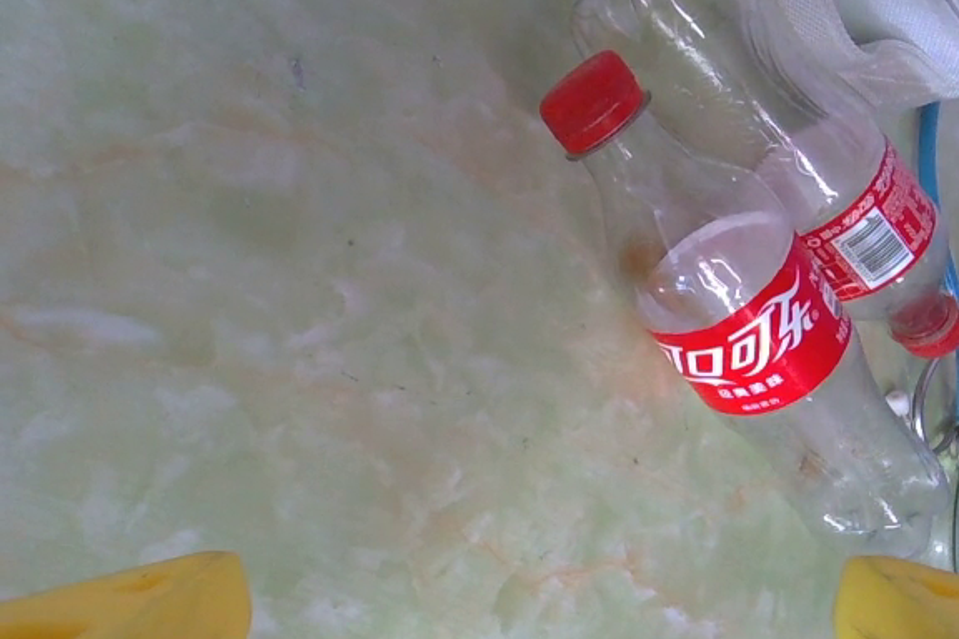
### In top-left-origin pixel coordinates, is the y of the bottle @ (738, 305) minus the y of the red cap @ (596, 97) positive or negative?
1: negative
2: positive
2

### Rotating the picture 90 degrees counterclockwise, which would sit farther right, the red cap @ (596, 97) or the bottle @ (738, 305)?
1: the red cap
2: the bottle
2

